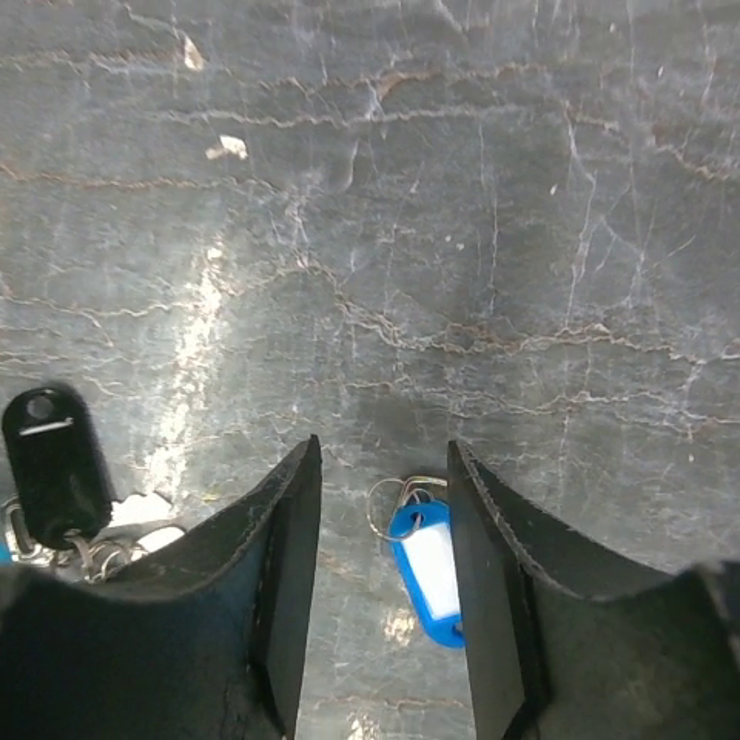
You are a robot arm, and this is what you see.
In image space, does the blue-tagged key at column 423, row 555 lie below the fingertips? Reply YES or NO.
YES

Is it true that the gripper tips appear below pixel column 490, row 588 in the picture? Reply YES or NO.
NO

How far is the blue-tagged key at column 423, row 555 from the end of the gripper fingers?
1.8 in

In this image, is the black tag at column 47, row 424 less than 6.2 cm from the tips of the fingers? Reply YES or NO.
NO

